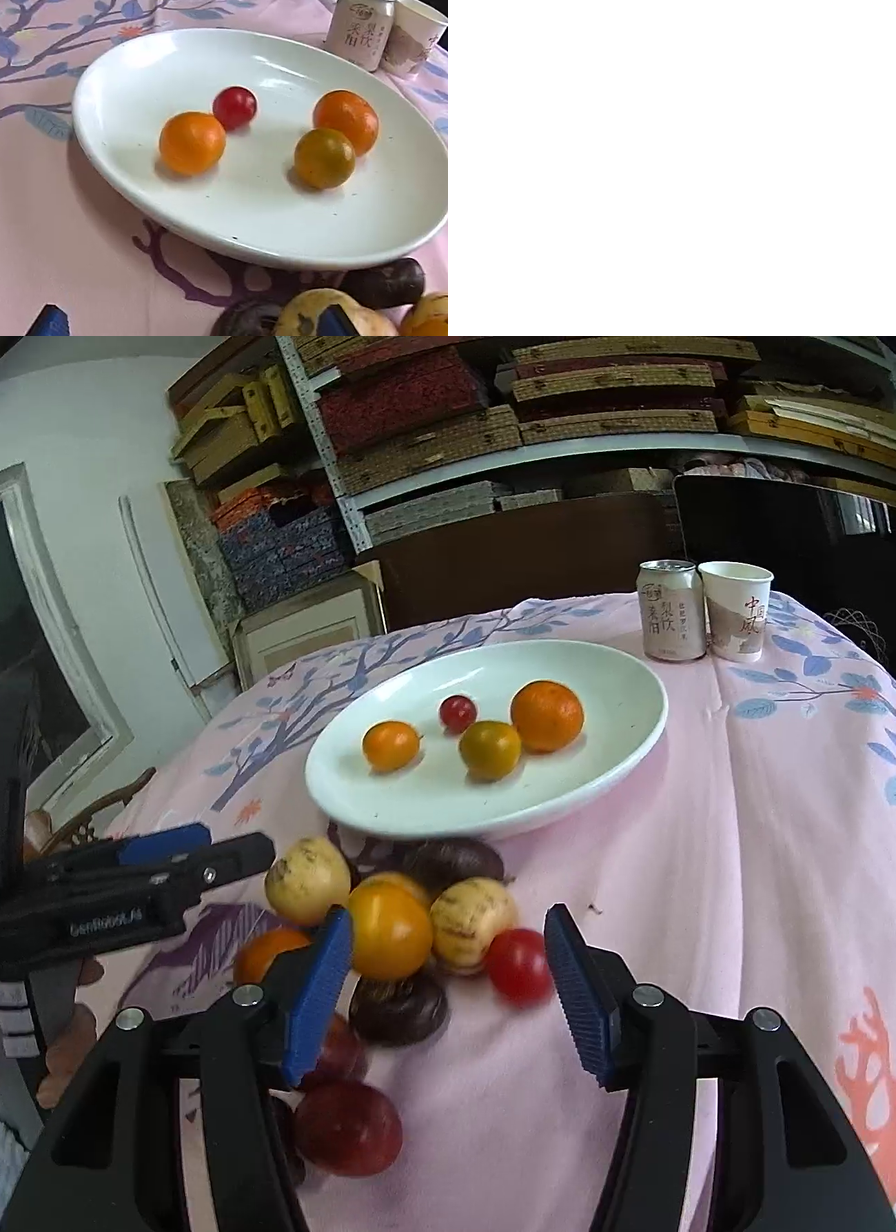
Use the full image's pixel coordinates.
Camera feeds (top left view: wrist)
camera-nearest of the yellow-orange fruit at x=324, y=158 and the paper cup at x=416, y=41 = the yellow-orange fruit
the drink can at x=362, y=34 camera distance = 371 mm
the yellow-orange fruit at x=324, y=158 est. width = 38 mm
